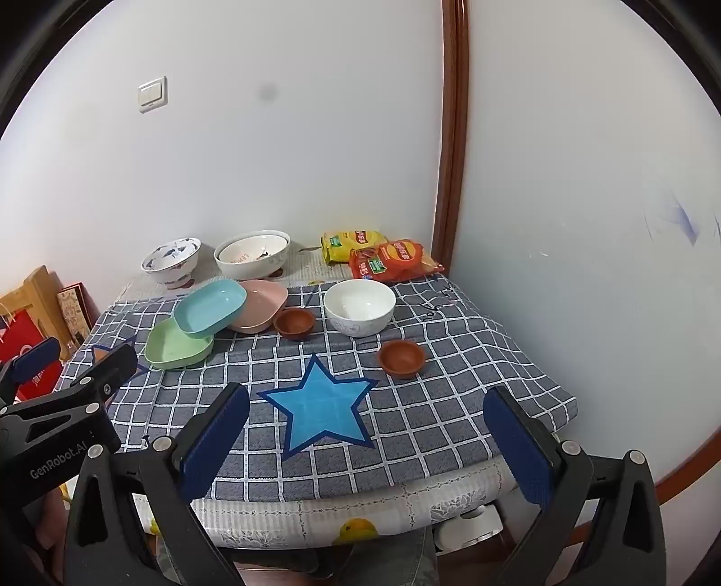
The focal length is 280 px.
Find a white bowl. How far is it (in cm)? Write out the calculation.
Location: (359, 307)
Edges: (326, 315), (395, 300)
Span in pixels = sqrt((395 - 326)^2 + (315 - 300)^2) = 71 px
True span: about 12.1 cm
Depth = focal length * true span / span in pixels = 280 * 12.1 / 71 = 47.7 cm
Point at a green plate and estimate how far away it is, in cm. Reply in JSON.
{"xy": [178, 345], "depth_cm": 42.8}
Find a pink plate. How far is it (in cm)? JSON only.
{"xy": [262, 304], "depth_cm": 53.6}
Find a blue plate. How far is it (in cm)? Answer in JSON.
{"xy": [210, 308], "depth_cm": 47.8}
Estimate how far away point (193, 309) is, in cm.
47.4
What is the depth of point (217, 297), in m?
0.495
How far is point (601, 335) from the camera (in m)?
0.334
